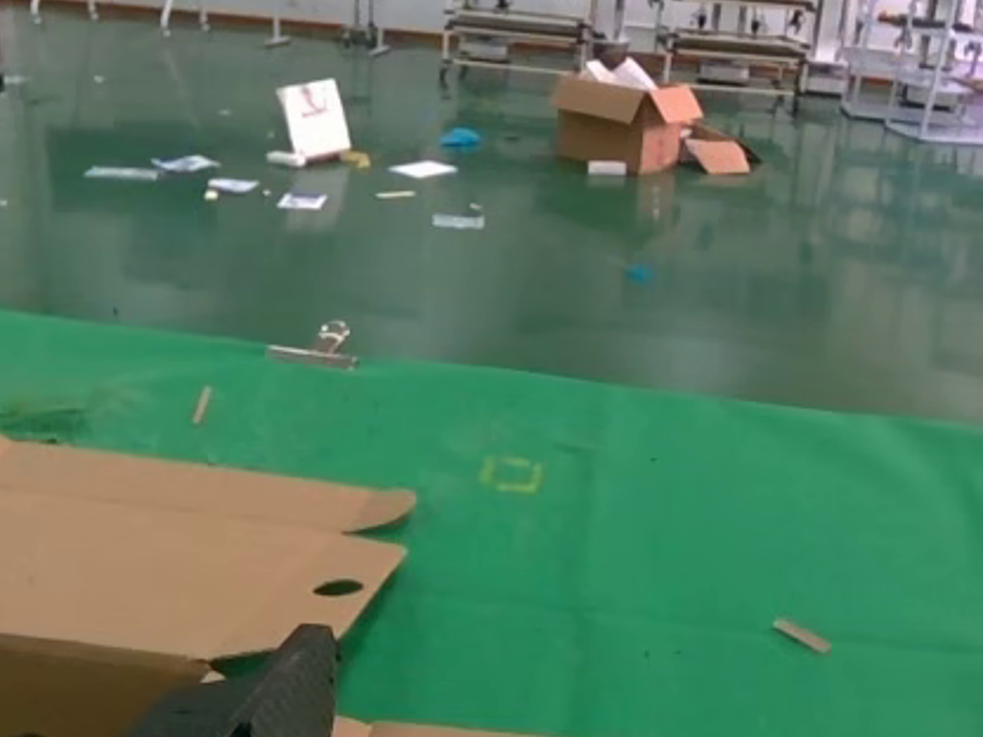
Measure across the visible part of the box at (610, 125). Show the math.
Physical span: about 57.1 cm
Edges: (558, 120), (678, 132)
Apparent span = sqrt((678 - 558)^2 + (132 - 120)^2) = 121 px
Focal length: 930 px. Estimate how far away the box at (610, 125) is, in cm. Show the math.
Distance from the camera = focal length * physical span / apparent span = 930 * 57.1 / 121 = 438.9 cm
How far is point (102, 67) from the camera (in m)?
5.320
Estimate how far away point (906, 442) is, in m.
0.724
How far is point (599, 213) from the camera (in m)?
3.749
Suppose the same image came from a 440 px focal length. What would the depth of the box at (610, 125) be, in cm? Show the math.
Distance from the camera = focal length * physical span / apparent span = 440 * 57.1 / 121 = 207.6 cm
